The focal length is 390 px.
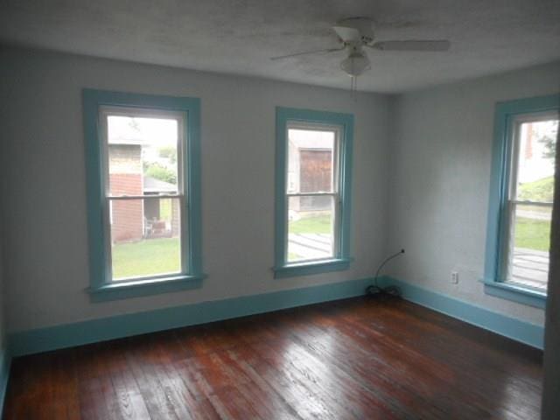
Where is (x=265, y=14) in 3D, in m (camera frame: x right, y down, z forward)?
(-0.08, -1.12, 2.25)

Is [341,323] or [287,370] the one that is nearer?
[287,370]

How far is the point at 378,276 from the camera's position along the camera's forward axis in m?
5.02

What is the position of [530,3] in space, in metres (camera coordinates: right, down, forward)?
(1.32, -1.08, 2.06)

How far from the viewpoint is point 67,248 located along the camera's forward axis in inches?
130

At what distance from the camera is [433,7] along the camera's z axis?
7.02 ft

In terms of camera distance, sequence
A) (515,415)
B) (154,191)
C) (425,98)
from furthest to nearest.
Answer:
1. (425,98)
2. (154,191)
3. (515,415)

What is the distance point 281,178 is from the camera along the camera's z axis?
4191 mm

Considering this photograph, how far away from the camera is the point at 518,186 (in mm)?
3664

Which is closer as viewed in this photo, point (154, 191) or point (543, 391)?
point (543, 391)

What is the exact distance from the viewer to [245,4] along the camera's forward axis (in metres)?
2.11

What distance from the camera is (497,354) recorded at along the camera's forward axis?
3322 mm

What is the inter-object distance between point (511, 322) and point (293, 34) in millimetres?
3202

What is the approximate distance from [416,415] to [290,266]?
2098 mm

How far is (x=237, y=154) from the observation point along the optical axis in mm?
3934

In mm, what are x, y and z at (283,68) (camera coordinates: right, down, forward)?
(27, -1267, 3525)

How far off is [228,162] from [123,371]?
2043 millimetres

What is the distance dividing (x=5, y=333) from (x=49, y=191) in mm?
1127

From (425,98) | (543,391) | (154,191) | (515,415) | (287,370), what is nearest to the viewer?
(543,391)

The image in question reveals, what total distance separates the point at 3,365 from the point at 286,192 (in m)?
2.82

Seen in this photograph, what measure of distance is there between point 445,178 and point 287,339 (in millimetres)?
2405

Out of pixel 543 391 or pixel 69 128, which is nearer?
pixel 543 391

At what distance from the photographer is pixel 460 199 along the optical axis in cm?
413
